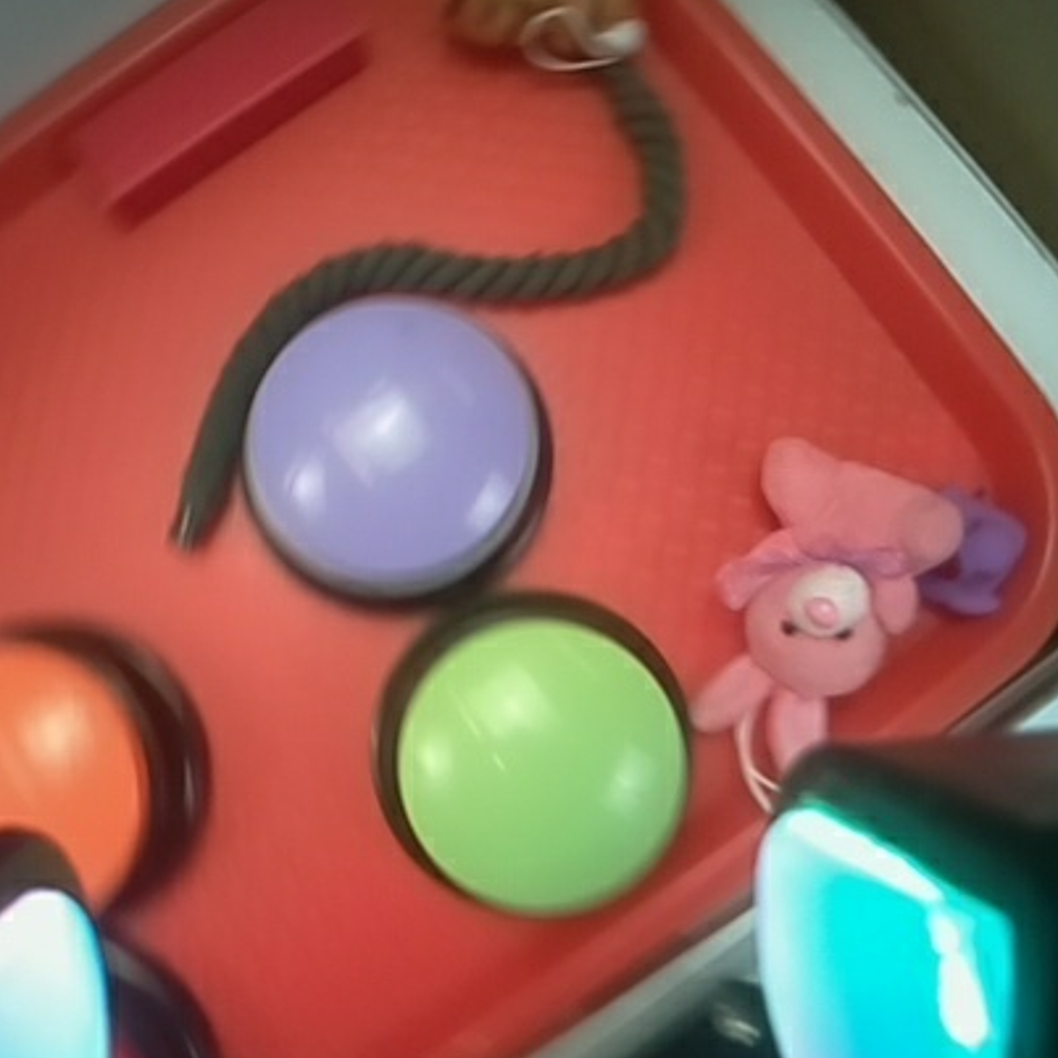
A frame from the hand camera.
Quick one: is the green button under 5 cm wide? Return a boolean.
False
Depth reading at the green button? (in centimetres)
21.5 cm
